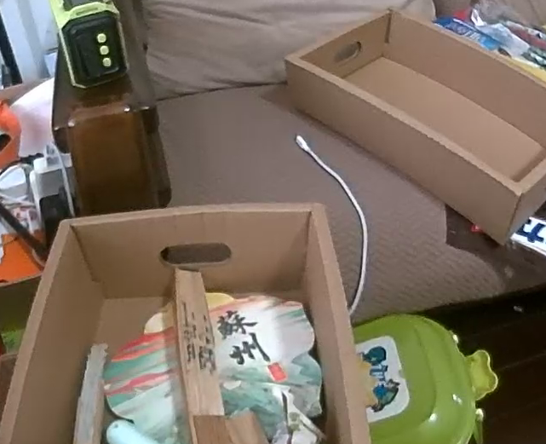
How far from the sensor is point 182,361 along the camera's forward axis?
407mm

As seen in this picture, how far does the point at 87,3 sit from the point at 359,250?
0.396 m

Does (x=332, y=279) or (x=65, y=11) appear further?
(x=65, y=11)

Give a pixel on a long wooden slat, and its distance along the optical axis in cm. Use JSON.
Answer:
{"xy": [209, 418], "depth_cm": 36.7}

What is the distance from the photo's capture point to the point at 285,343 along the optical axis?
0.460 meters

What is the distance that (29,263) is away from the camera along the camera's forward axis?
1.968 feet

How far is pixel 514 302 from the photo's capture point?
103.8 centimetres

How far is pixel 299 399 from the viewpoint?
0.405 m

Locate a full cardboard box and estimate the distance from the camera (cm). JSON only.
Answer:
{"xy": [341, 333], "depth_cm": 36.4}

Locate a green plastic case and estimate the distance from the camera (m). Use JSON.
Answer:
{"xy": [418, 401], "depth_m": 0.524}

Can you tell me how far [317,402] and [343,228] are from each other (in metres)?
0.247

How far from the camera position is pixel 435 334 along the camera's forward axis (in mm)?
594

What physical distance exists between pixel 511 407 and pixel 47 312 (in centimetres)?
83.1

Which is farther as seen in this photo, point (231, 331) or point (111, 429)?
point (231, 331)

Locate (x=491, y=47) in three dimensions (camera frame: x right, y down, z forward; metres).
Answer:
(0.365, -0.309, 0.797)

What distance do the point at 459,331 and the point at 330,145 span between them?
512mm

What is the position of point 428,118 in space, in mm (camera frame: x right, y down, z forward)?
(226, -158, 736)

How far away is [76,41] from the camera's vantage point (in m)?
0.471

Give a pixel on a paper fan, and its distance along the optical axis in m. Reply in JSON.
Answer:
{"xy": [265, 359], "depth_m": 0.444}

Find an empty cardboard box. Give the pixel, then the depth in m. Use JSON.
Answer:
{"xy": [435, 112], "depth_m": 0.749}

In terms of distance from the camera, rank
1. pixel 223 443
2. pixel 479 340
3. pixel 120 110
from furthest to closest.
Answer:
pixel 479 340 → pixel 120 110 → pixel 223 443

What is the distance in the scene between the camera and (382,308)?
0.608 metres
